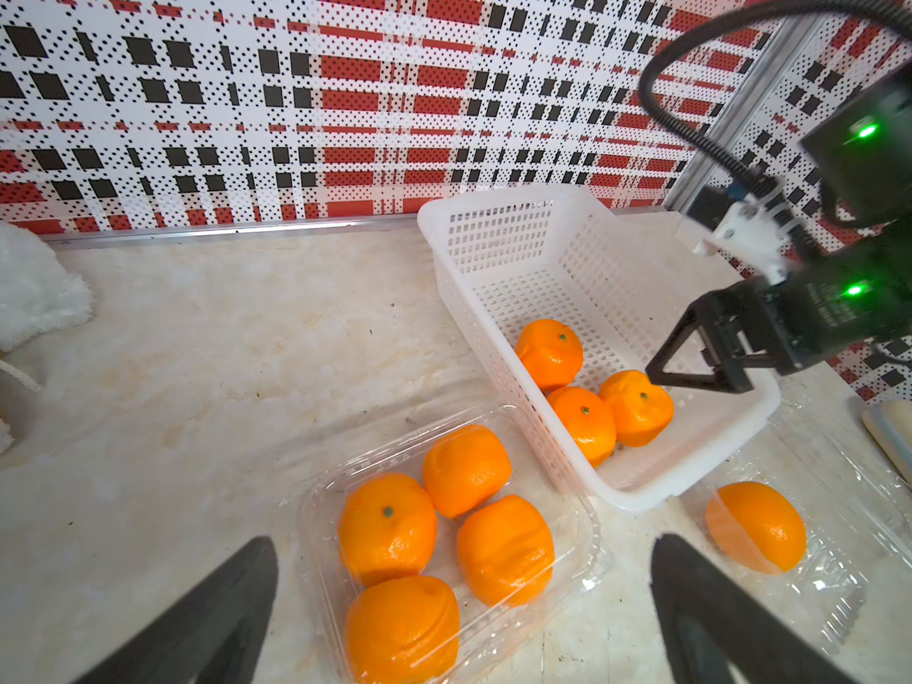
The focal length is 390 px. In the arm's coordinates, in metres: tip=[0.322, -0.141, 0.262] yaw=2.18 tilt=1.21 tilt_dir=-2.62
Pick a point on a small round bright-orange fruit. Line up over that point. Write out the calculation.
Small round bright-orange fruit: pixel (390, 518)
Spot straight below the gripper: (395, 643)
Gap right in the picture ≈ -0.010 m
Gap up in the picture ≈ 0.068 m
Picture right, in the arm's axes = (cos(yaw), sin(yaw)) = (cos(2.18), sin(2.18)) = (-0.572, 0.820)
Picture up, in the arm's axes = (-sin(yaw), cos(yaw)) = (-0.820, -0.572)
Move = gap right · picture right + gap up · picture up = -0.010 · (-0.572, 0.820) + 0.068 · (-0.820, -0.572) = (-0.050, -0.047) m
New position = tip + move = (0.322, -0.141) + (-0.050, -0.047) = (0.272, -0.188) m
Length of the move = √((-0.050)² + (-0.047)²) = 0.069 m
Lined up to begin with (within 0.02 m)? 0.069 ≥ 0.02, so no
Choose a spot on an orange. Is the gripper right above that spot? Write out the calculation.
Orange: pixel (504, 537)
Spot straight below the gripper: (395, 643)
Gap right in the picture ≈ 0.077 m
Gap up in the picture ≈ 0.062 m
Picture right, in the arm's axes = (cos(yaw), sin(yaw)) = (cos(2.18), sin(2.18)) = (-0.572, 0.820)
Picture up, in the arm's axes = (-sin(yaw), cos(yaw)) = (-0.820, -0.572)
Move = gap right · picture right + gap up · picture up = 0.077 · (-0.572, 0.820) + 0.062 · (-0.820, -0.572) = (-0.095, 0.028) m
New position = tip + move = (0.322, -0.141) + (-0.095, 0.028) = (0.227, -0.113) m
Length of the move = √((-0.095)² + 0.028²) = 0.099 m
Lined up (within 0.02 m)? 0.099 ≥ 0.02, so no
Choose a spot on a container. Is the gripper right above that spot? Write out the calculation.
Container: pixel (497, 627)
Spot straight below the gripper: (395, 643)
Gap right in the picture ≈ 0.084 m
Gap up in the picture ≈ 0.017 m
Picture right, in the arm's axes = (cos(yaw), sin(yaw)) = (cos(2.18), sin(2.18)) = (-0.572, 0.820)
Picture up, in the arm's axes = (-sin(yaw), cos(yaw)) = (-0.820, -0.572)
Move = gap right · picture right + gap up · picture up = 0.084 · (-0.572, 0.820) + 0.017 · (-0.820, -0.572) = (-0.062, 0.059) m
New position = tip + move = (0.322, -0.141) + (-0.062, 0.059) = (0.260, -0.082) m
Length of the move = √((-0.062)² + 0.059²) = 0.086 m
Lined up (within 0.02 m)? 0.086 ≥ 0.02, so no
